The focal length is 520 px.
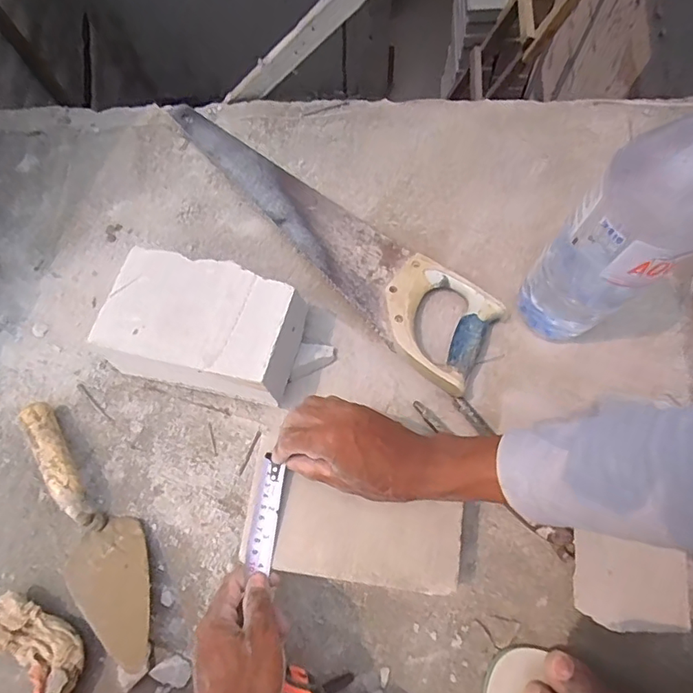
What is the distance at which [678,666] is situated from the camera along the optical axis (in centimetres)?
50.7

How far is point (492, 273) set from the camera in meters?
0.629

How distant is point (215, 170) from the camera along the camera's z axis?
0.676 m

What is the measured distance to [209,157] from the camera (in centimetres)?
68.3

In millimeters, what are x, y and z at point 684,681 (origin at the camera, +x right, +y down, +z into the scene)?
(334, 331, 510)

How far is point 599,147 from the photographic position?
0.686 meters

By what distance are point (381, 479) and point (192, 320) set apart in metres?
0.255

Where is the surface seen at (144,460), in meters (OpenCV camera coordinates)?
(-0.226, 0.128, 0.577)

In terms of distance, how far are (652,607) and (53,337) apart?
0.686 m

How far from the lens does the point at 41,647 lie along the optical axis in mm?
502

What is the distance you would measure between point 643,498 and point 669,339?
1.117ft

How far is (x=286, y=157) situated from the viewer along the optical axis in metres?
0.686

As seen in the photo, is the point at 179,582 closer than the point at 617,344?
Yes

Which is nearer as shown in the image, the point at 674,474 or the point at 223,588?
the point at 674,474

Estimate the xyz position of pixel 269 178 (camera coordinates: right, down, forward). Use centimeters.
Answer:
(-9.9, -21.8, 67.0)

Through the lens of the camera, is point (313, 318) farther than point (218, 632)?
Yes

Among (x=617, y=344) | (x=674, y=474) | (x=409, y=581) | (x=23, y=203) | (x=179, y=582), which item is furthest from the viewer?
(x=23, y=203)

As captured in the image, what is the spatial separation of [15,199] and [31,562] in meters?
0.450

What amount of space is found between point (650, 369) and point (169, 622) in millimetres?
588

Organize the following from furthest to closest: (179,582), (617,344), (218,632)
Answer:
(617,344) > (179,582) > (218,632)

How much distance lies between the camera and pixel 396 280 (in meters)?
0.604

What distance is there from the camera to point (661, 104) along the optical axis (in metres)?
0.682

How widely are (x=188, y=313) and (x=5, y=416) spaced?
0.869 feet
